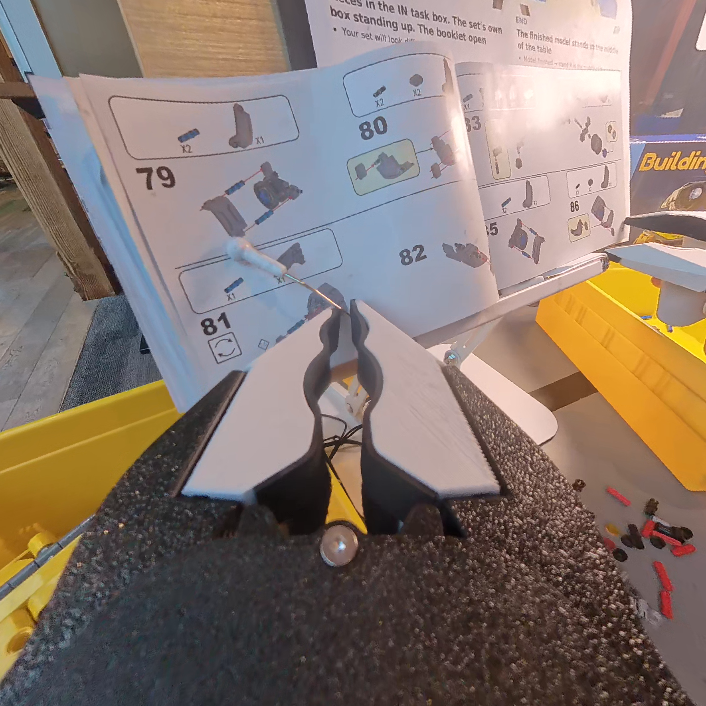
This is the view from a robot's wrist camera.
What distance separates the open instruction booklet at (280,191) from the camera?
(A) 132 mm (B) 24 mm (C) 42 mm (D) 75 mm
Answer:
(A)
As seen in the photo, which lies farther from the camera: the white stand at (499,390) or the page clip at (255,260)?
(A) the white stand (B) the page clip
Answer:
(A)
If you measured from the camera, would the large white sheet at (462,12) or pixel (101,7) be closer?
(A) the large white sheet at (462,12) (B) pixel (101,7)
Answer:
(A)
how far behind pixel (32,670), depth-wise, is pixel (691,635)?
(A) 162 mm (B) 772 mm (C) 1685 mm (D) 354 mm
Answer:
(A)
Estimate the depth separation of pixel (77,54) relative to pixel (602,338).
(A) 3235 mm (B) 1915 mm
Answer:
(B)
